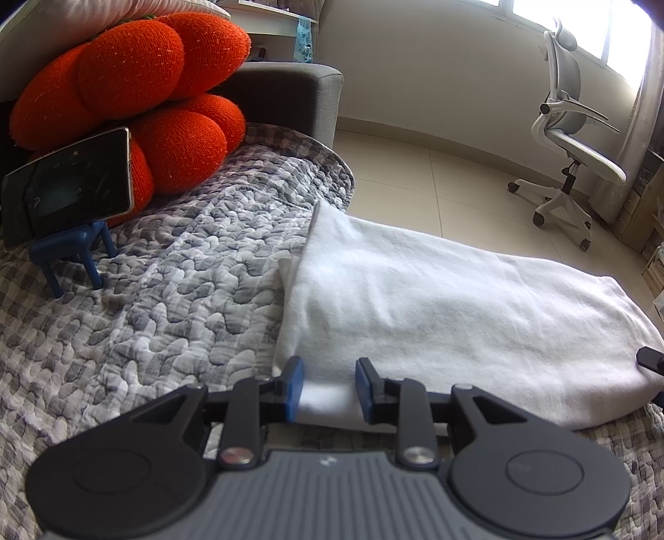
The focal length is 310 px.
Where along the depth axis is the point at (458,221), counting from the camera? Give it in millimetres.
1155
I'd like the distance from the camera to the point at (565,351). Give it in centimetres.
18.4
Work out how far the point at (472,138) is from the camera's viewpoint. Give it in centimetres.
165.9
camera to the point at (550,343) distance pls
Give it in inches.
7.4
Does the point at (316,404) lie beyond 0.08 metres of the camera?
yes
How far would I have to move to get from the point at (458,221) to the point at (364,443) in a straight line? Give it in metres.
1.185
